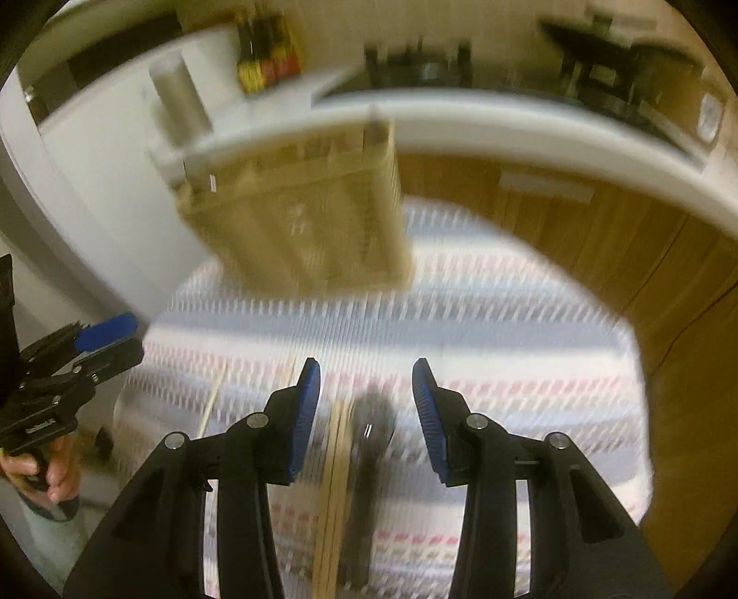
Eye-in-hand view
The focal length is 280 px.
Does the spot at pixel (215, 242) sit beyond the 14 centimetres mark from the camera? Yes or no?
Yes
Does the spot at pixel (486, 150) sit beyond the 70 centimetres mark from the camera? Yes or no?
No
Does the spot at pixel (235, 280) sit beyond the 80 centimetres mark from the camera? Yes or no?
No
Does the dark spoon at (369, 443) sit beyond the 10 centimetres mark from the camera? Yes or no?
Yes
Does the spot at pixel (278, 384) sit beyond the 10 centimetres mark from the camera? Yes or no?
Yes
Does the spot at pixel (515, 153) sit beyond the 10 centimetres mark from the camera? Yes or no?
Yes
